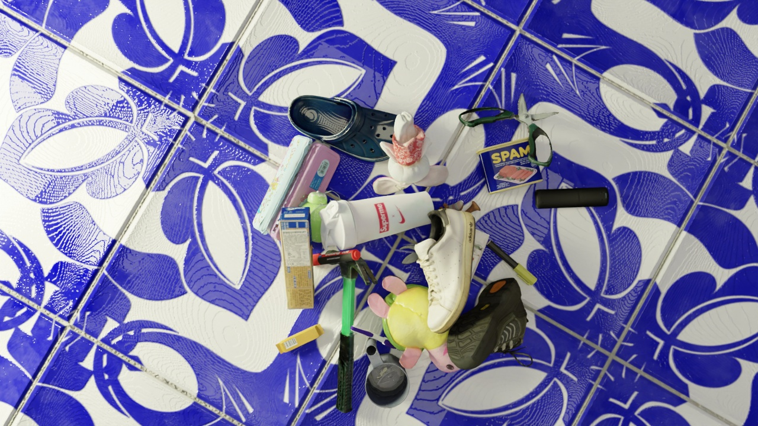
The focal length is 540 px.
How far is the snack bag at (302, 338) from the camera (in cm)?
110.6
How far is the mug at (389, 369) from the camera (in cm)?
106.3
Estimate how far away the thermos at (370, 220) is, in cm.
105.9
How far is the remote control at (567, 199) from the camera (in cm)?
112.2
